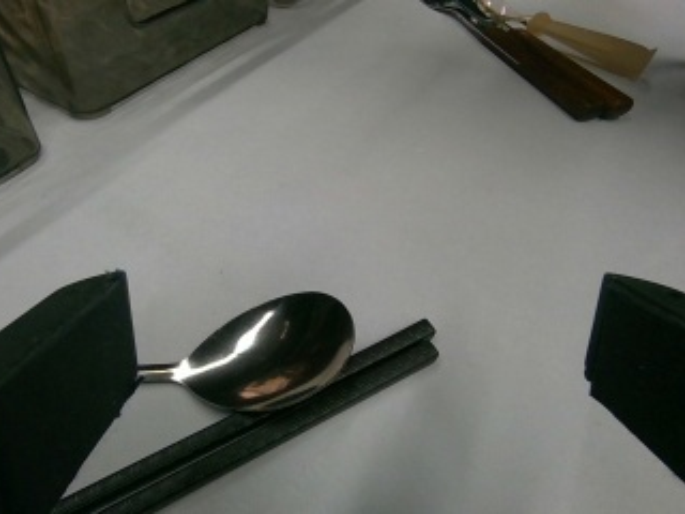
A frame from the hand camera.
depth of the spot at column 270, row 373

131 millimeters

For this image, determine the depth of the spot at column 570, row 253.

197 millimeters

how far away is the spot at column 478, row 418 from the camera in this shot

143 millimeters

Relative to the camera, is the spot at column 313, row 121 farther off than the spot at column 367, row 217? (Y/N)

Y

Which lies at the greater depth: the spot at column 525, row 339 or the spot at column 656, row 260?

the spot at column 656, row 260

